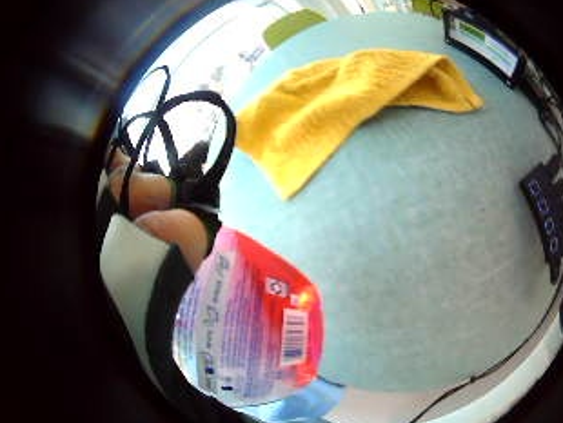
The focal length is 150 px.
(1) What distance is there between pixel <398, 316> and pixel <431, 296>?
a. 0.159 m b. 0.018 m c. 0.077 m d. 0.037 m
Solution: d
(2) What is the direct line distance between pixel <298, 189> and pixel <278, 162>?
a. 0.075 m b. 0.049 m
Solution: b
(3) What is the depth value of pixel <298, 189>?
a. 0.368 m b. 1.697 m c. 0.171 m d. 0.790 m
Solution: c
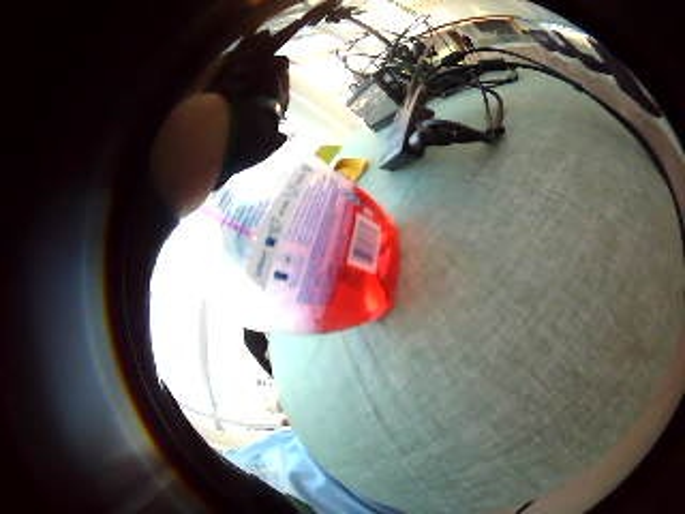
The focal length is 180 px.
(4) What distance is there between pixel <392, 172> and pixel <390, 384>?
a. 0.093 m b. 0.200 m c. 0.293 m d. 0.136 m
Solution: b
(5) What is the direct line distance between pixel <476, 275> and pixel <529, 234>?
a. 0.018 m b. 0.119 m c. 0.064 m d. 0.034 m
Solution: d
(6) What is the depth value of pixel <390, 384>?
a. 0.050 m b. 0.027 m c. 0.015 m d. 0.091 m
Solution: d
